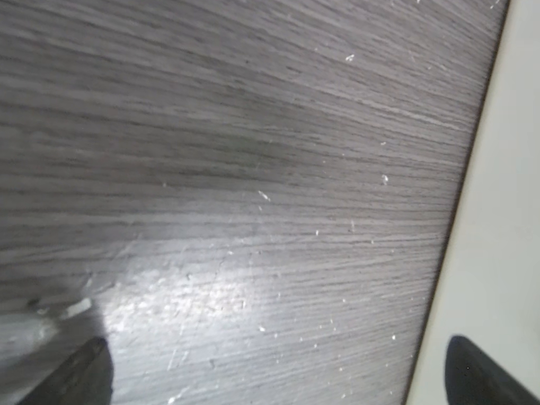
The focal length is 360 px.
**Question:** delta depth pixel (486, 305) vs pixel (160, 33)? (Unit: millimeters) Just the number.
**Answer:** 89

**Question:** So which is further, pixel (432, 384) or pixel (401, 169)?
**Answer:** pixel (432, 384)

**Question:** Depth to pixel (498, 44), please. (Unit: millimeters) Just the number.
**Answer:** 174

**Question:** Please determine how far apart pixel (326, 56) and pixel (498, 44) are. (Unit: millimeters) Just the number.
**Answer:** 115

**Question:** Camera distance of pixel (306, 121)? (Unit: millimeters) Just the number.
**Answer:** 123

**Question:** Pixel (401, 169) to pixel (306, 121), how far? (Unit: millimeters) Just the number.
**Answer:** 60

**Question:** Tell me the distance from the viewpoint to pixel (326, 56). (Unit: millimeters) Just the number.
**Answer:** 119

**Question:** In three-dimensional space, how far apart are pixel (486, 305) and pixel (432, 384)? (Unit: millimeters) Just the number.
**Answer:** 51

